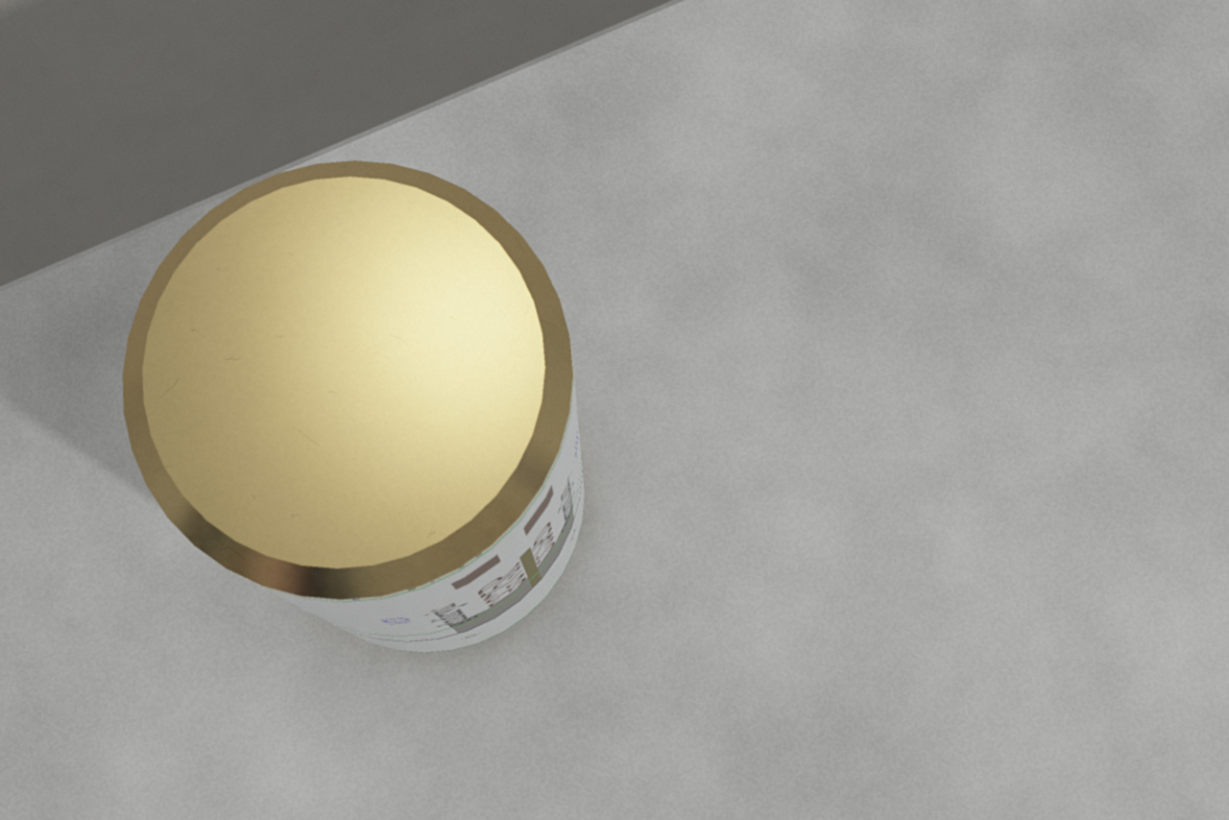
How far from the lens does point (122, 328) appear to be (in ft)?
1.219

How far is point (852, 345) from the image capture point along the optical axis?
0.371 m

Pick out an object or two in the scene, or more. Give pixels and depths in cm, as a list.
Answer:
- can [363, 403]: 24.3 cm

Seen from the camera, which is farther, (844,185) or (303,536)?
(844,185)

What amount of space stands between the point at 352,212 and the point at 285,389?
0.092 ft

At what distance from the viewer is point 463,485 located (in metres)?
0.241

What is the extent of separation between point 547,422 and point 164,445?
0.055 metres

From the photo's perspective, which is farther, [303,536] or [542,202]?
[542,202]

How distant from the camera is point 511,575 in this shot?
28.5cm

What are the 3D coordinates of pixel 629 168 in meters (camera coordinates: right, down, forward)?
(0.003, -0.054, 0.379)

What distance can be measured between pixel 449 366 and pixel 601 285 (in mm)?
133

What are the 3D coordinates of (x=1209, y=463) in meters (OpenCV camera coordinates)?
(0.128, 0.012, 0.366)

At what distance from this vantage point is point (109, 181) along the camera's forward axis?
0.770 m

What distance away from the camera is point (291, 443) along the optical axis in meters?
0.242

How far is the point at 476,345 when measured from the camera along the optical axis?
0.805ft

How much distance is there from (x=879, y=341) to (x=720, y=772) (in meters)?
0.099

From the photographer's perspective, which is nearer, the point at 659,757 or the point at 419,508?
the point at 419,508

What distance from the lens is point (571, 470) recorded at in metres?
0.283
